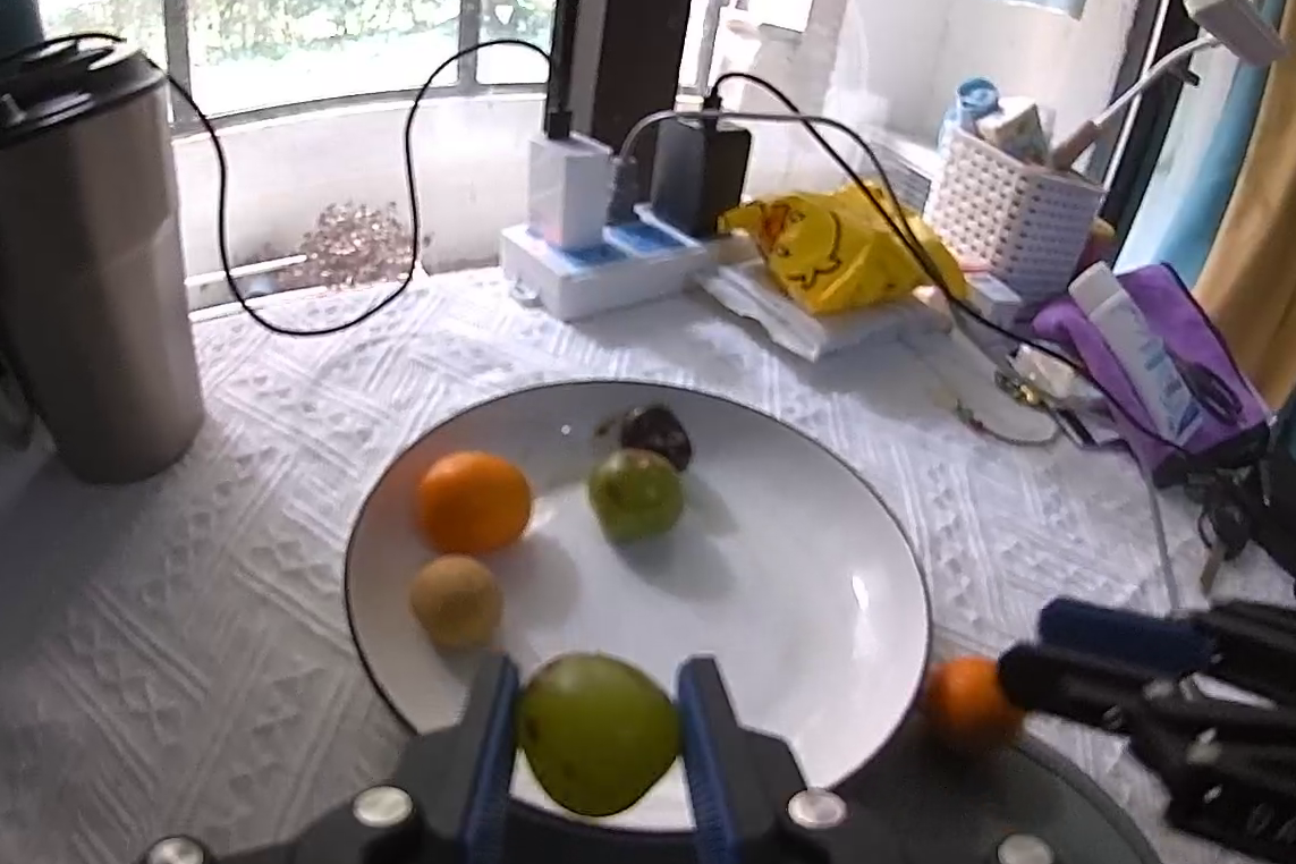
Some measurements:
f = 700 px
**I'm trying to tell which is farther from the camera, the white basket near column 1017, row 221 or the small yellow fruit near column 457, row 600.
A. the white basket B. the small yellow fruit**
A

